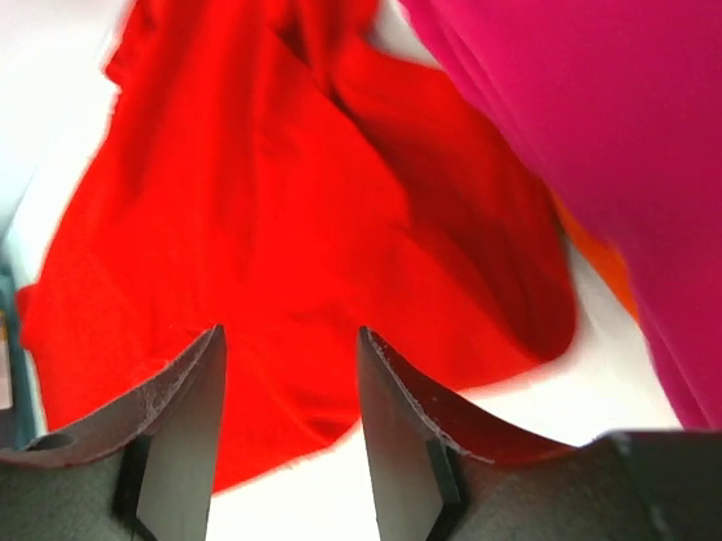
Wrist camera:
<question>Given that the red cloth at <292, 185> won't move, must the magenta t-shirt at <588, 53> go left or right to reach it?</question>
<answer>Left</answer>
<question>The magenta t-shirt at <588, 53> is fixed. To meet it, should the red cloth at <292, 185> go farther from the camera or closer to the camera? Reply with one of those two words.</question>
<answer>Closer</answer>
